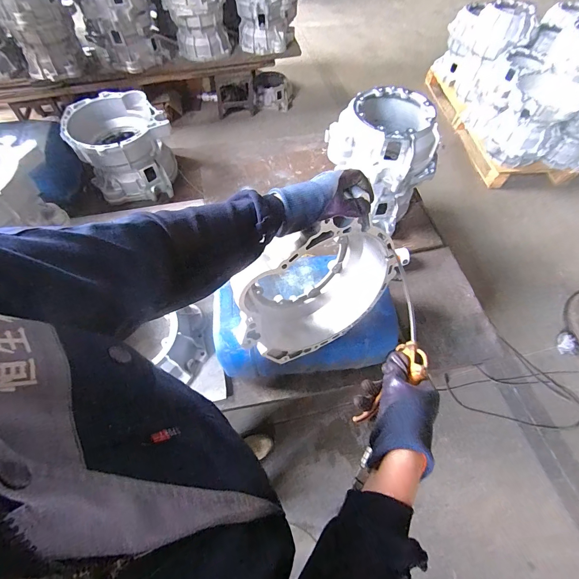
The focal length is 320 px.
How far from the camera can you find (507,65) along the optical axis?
167.5 centimetres

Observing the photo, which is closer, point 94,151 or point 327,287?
point 327,287

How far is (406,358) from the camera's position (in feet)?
1.358

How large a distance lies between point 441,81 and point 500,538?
8.570 feet

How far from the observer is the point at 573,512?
1137 mm

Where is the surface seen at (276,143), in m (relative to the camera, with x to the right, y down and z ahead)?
(-0.061, -0.681, 1.491)

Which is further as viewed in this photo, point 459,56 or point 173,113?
point 173,113

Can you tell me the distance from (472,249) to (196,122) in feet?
7.088

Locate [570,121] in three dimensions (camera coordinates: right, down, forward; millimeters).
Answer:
(1393, -830, 1577)

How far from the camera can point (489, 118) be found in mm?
1829

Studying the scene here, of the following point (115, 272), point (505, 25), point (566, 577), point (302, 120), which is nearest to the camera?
point (115, 272)

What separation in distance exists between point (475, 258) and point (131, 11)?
2246 mm

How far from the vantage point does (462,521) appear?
3.770 ft

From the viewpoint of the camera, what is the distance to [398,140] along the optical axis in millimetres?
901

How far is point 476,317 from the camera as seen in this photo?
3.355 feet

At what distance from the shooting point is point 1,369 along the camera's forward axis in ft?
0.541

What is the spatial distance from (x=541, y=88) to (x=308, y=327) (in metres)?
1.894

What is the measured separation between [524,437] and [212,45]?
259.6 cm

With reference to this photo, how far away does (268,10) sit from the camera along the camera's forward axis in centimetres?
181.4

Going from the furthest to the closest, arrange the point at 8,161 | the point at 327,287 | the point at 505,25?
the point at 505,25
the point at 8,161
the point at 327,287

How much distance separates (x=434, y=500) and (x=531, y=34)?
2.340 m

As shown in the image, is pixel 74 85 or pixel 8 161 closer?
pixel 8 161

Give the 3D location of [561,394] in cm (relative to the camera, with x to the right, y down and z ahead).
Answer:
(113.1, 43.8, 132.5)
